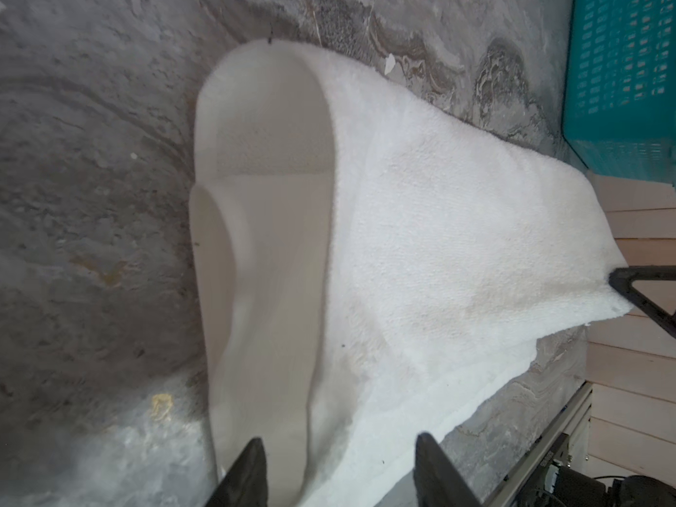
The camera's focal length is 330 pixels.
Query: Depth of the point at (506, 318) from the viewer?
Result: 0.216 meters
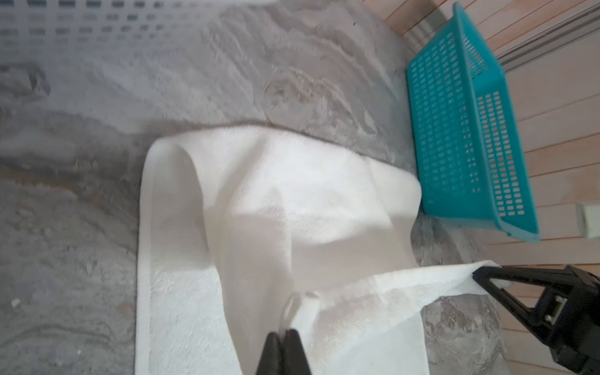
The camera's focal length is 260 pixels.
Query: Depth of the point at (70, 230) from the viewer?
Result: 0.149 meters
